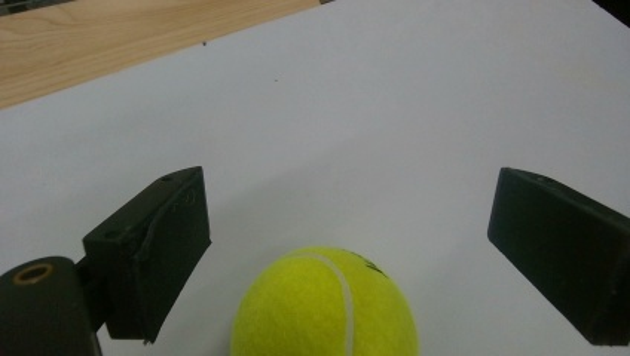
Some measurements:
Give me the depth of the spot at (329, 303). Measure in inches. About 3.8 in
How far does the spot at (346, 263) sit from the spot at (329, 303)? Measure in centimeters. About 1.8 cm
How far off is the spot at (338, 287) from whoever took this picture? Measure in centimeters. About 10.0 cm
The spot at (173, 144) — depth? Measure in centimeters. About 18.5 cm
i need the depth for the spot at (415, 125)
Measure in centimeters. About 22.2 cm
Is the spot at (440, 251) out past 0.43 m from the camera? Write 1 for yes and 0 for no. 0
